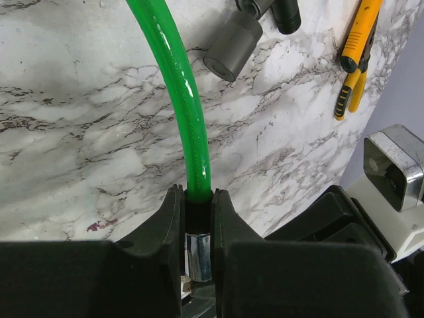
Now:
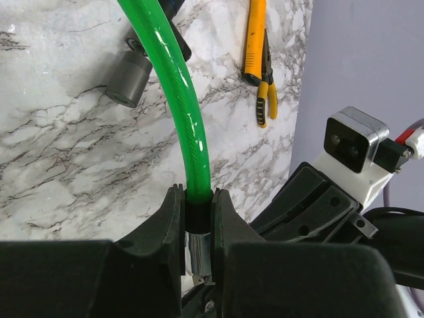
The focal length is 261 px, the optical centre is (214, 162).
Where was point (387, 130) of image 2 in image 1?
moved
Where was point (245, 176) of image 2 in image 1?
[304, 168]
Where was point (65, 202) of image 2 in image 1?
[135, 172]
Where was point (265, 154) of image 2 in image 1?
[330, 147]
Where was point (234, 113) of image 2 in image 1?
[315, 99]
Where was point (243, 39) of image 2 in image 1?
[352, 13]
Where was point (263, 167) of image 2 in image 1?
[323, 161]
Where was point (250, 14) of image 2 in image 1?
out of view
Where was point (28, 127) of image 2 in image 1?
[117, 86]
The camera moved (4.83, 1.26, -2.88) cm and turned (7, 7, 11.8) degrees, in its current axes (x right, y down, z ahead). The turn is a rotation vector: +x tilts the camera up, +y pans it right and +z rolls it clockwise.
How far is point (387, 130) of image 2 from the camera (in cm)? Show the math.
Match in image 1: it moved, so can't triangulate
Depth by eye: about 19.2 cm
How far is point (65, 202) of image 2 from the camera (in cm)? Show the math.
Match in image 1: (135, 172)
Lens distortion: small
Without the rotation = (135, 172) rotated by (-7, -7, -11.8) degrees = (105, 226)
Parallax in x = 105 - 65 = 40 px
Pixels from centre = 105 - 214 = -109 px
Depth = (focal length * move right - pixels from centre * move ahead) / parallax = (261 * 4.83 - (-109) * (-2.88)) / 40 = (1260.63 - 313.92) / 40 = 946.71 / 40 = 23.7 cm
